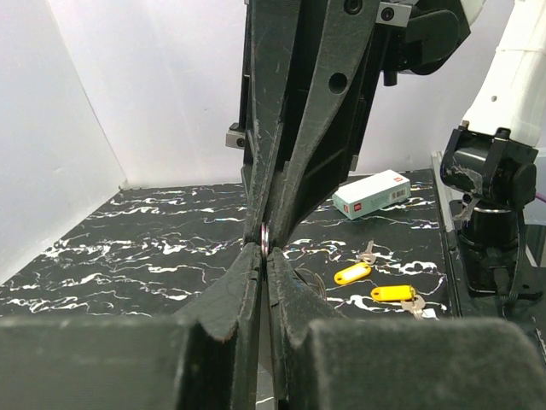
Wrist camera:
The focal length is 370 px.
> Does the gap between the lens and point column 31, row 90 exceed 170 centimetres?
no
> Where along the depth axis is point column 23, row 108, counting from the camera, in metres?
Maybe 0.70 metres.
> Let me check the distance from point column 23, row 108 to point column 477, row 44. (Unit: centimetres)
Looks like 82 centimetres.
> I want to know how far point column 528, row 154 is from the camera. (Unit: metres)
0.38 metres or so.
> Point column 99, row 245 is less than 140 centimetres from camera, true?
yes
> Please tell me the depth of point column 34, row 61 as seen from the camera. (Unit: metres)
About 0.72 metres.
